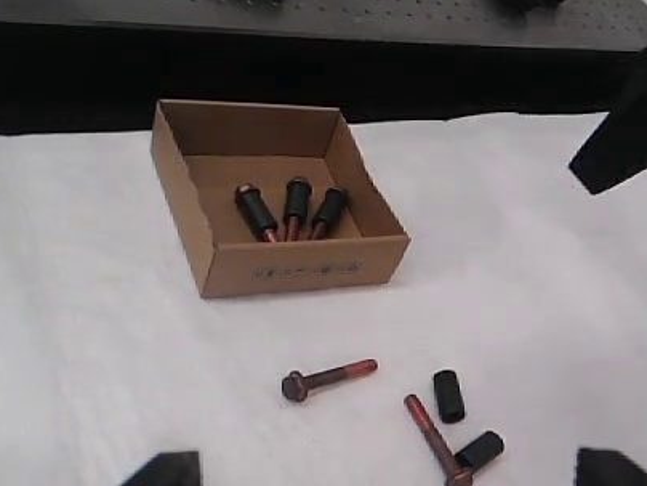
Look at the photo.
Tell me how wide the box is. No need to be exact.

16 centimeters

